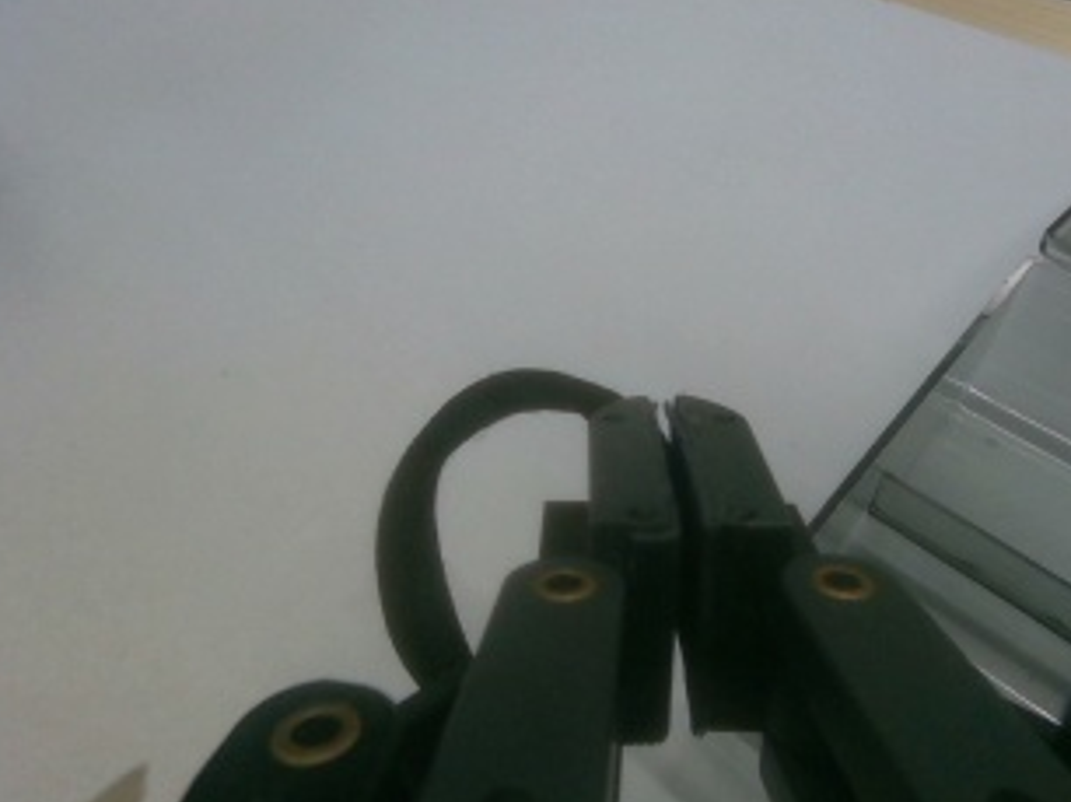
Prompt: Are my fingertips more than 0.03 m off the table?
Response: Yes

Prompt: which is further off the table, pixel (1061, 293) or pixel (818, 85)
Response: pixel (1061, 293)

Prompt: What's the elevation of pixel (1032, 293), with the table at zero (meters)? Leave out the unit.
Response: 0.036

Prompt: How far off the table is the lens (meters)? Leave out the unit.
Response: 0.166

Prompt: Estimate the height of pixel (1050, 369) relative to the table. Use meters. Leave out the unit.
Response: 0.019

